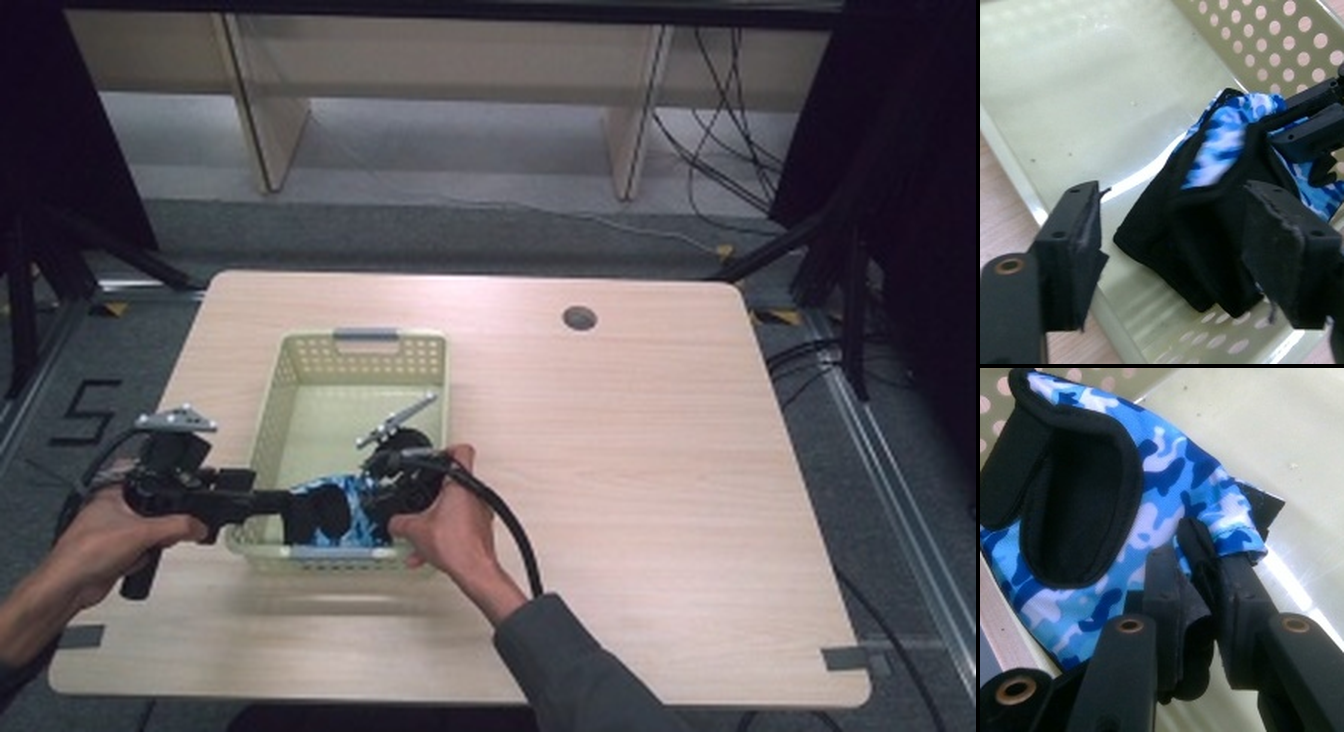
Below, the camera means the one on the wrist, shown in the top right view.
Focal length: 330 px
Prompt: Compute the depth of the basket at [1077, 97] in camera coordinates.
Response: Its depth is about 22.2 cm.

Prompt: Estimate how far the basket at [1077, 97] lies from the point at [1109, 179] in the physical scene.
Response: Just about 6.3 cm.

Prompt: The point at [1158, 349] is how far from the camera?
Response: About 17.4 cm from the camera.

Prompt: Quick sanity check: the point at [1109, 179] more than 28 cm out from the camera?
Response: No

